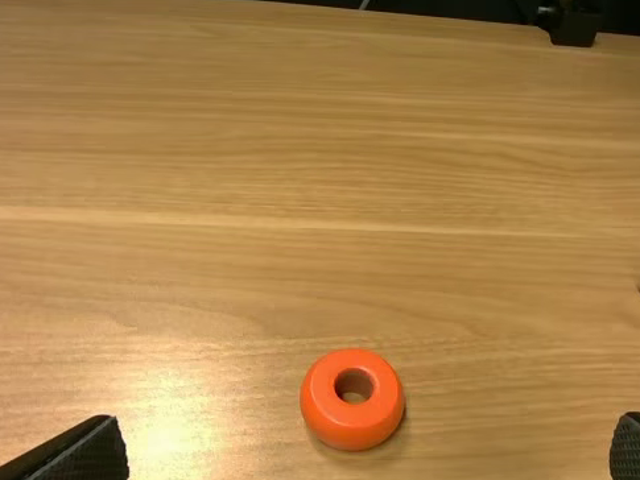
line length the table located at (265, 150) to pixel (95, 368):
18.5 centimetres
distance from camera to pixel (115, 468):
8.0 centimetres
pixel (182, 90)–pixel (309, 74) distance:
10.6 centimetres
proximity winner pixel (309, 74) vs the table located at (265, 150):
the table located at (265, 150)
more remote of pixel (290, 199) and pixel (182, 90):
pixel (182, 90)
